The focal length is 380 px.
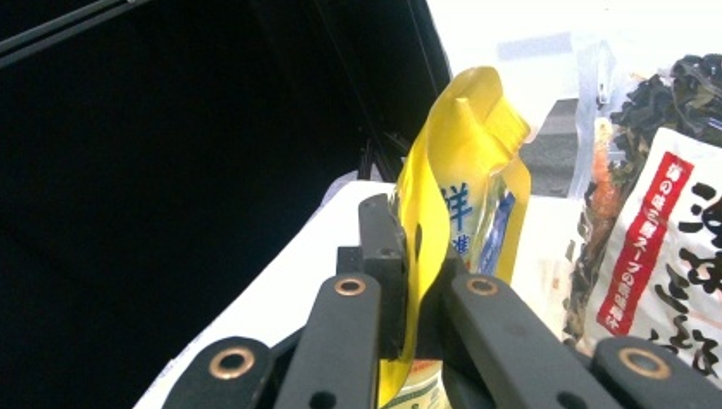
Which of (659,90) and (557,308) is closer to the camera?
(659,90)

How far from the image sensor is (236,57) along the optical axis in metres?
1.115

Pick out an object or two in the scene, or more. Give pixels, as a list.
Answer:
- yellow pouch [459,197]

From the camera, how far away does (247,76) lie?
3.765 ft

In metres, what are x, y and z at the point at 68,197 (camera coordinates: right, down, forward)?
(-0.700, -0.016, 0.881)

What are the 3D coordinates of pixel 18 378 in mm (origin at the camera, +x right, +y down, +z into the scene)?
(-796, 405, 858)

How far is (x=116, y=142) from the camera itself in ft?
3.051

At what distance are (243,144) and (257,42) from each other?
31.6 centimetres

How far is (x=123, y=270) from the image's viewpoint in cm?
98.8

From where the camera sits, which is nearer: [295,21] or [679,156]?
[679,156]

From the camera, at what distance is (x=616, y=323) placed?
151 mm

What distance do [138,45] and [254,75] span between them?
32.5 centimetres

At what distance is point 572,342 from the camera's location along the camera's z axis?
0.179m

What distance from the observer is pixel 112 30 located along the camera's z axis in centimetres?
87.7

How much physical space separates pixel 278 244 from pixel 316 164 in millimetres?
321

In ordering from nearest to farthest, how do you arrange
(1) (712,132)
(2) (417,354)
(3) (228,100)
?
1. (2) (417,354)
2. (1) (712,132)
3. (3) (228,100)

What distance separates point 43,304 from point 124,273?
0.176m

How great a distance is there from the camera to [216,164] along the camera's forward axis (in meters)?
1.121
